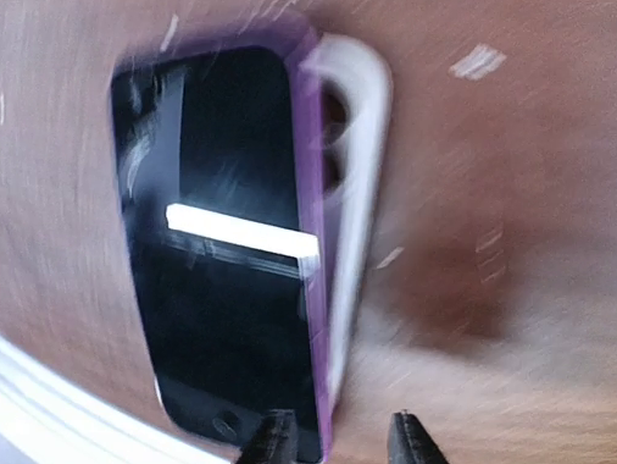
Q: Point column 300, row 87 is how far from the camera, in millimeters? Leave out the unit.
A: 104
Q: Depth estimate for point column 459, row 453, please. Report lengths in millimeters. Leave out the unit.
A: 135
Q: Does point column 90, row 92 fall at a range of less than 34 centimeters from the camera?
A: yes
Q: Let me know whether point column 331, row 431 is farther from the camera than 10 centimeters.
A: yes
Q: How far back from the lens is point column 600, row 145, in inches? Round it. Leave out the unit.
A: 4
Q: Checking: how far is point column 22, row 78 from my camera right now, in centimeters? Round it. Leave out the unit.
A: 16
